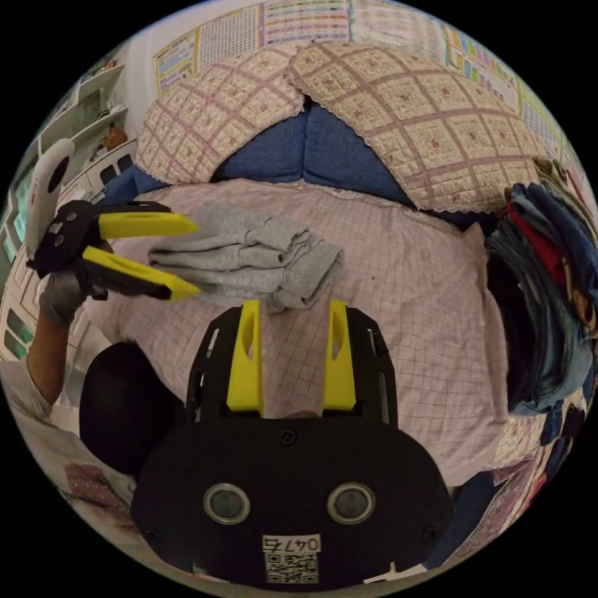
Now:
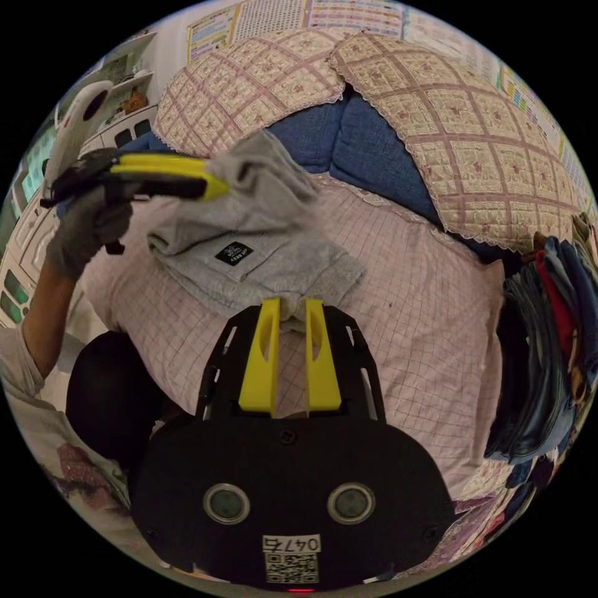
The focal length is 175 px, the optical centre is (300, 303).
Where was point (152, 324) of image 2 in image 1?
[159, 330]
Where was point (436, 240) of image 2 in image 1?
[410, 218]
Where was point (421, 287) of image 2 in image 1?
[401, 259]
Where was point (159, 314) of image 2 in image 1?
[165, 320]
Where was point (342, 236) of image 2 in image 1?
[321, 229]
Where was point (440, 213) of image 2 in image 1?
[409, 193]
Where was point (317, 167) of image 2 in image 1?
[291, 176]
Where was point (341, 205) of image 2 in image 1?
[316, 204]
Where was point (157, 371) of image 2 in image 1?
[166, 371]
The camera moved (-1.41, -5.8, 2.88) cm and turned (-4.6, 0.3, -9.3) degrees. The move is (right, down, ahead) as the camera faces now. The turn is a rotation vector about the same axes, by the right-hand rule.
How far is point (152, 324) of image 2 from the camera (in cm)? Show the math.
Match in image 1: (159, 330)
Lens distortion: too large to triangulate
Depth ≈ 26.7 cm
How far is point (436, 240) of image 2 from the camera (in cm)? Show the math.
Match in image 1: (410, 218)
Lens distortion: too large to triangulate
Depth ≈ 41.6 cm
